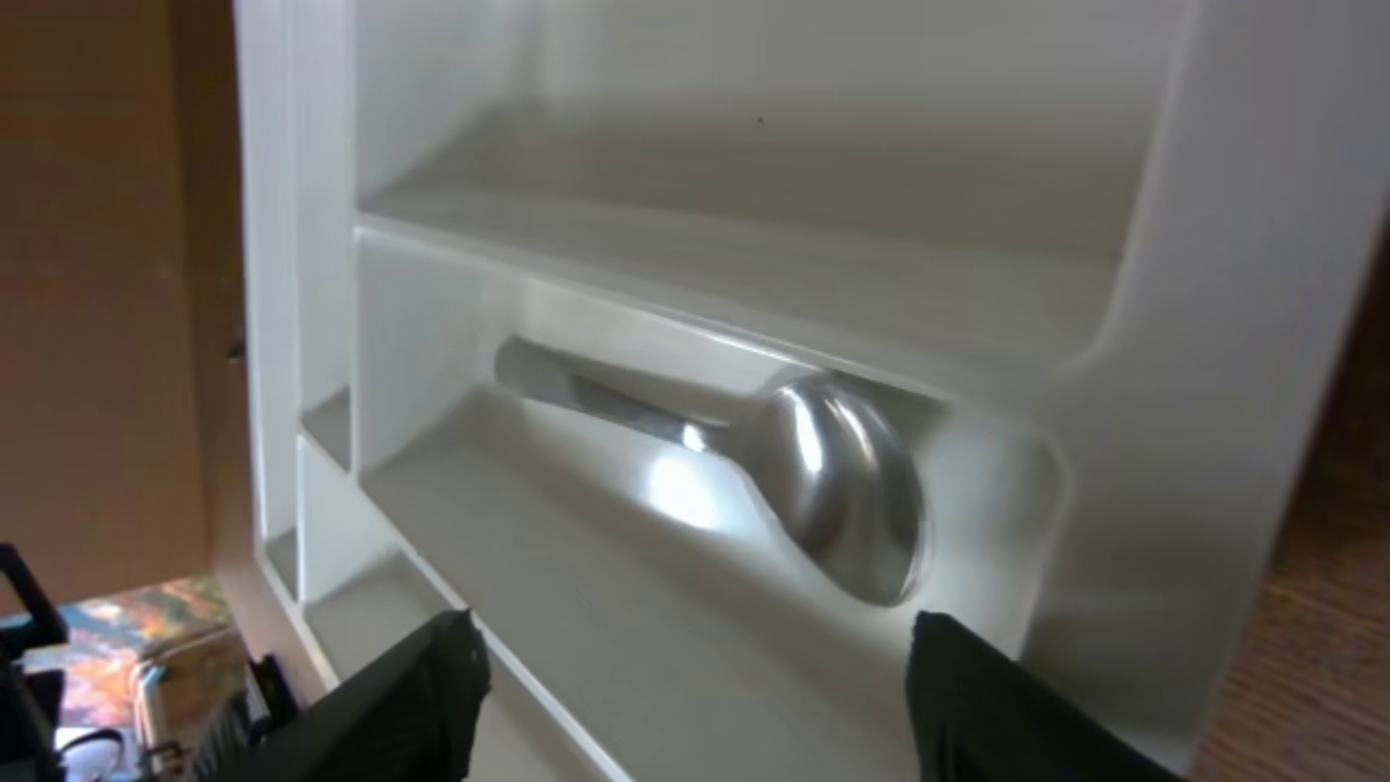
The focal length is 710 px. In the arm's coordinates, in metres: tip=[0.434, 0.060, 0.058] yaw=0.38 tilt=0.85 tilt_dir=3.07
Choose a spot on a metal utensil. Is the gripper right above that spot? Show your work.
Metal utensil: at (817, 452)
Where the gripper would land: (929, 542)
Gap right in the picture ~ -0.023 m
Gap up in the picture ~ 0.016 m
Picture right, in the arm's axes = (cos(yaw), sin(yaw)) = (cos(0.38), sin(0.38)) = (0.929, 0.371)
Picture up, in the arm's axes = (-sin(yaw), cos(yaw)) = (-0.371, 0.929)
Move = gap right * picture right + gap up * picture up = -0.023 * (0.929, 0.371) + 0.016 * (-0.371, 0.929) = (-0.027, 0.006) m
Target = tip + move = (0.434, 0.060) + (-0.027, 0.006) = (0.407, 0.066) m
Length of the move = sqrt((-0.027)**2 + 0.006**2) = 0.028 m
Lined up (within 0.02 m)? 0.028 >= 0.02, so no
